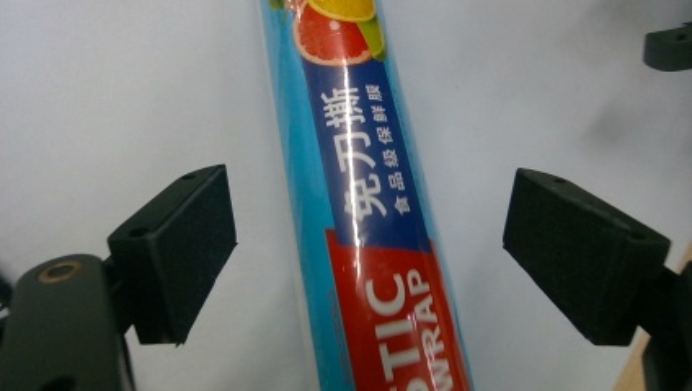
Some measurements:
How far away does the roll located at [371, 202] sit from the point where this was shot? Tell me briefly.
I'd estimate 119 millimetres.
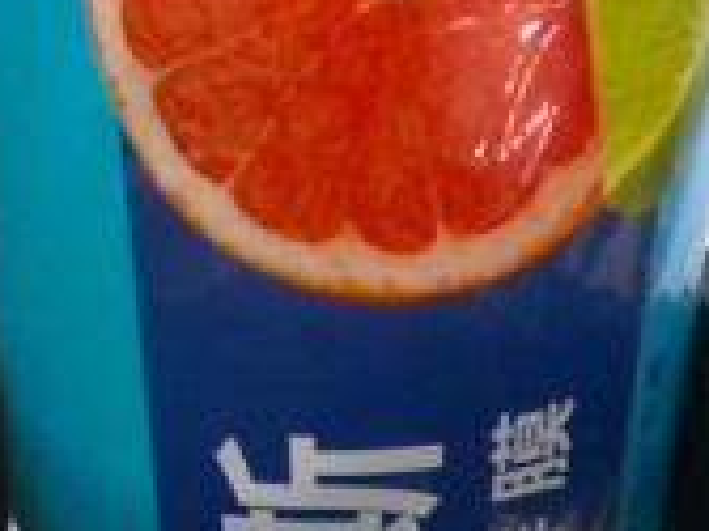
How far away does the box located at [350, 329] sit from the point where this was shot? Tell me briefly.
I'd estimate 62 millimetres.
